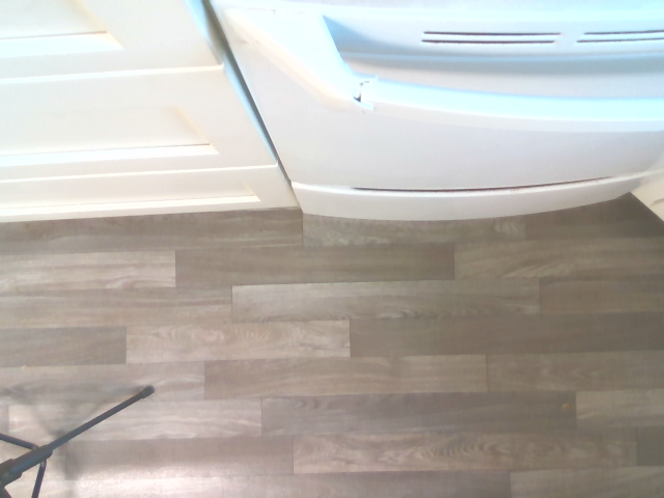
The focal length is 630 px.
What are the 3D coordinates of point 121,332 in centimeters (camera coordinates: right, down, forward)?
(-35.8, 15.2, 107.2)

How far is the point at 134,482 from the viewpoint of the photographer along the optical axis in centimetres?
106.1

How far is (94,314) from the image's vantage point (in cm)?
107.4

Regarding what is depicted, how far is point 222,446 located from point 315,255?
35.6 cm

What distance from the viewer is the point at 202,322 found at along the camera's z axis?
1.071 m

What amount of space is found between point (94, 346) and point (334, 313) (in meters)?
0.408

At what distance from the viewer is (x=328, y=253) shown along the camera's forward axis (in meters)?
1.074

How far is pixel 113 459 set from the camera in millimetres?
1063

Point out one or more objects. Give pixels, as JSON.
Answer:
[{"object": "door handle", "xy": [489, 99]}]

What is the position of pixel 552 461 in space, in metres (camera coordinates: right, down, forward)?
(0.363, 0.362, 1.054)

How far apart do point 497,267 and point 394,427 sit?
0.322 meters

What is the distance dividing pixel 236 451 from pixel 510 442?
0.459m

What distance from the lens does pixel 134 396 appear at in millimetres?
1043

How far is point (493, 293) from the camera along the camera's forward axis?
1.067 meters

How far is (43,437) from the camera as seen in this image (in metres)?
1.066
